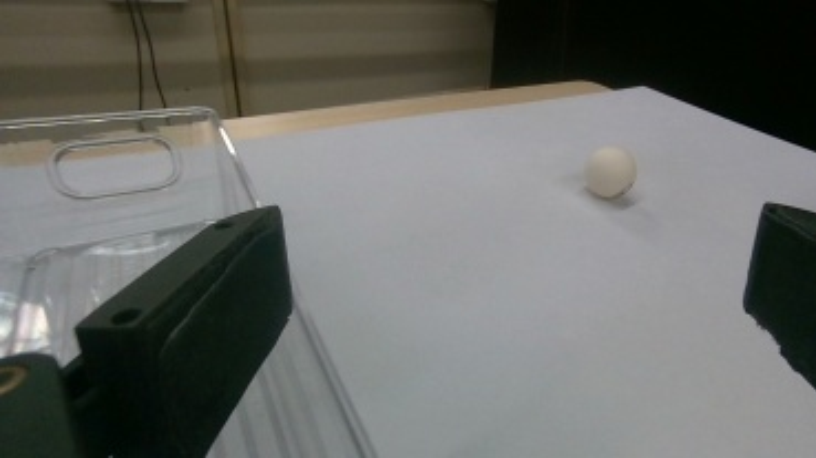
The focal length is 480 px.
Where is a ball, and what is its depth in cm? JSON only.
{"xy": [611, 169], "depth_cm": 35.7}
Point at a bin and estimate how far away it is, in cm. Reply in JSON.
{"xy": [100, 202], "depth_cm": 26.0}
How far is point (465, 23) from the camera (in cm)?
170.3
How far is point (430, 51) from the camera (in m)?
1.68
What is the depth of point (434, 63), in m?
1.71
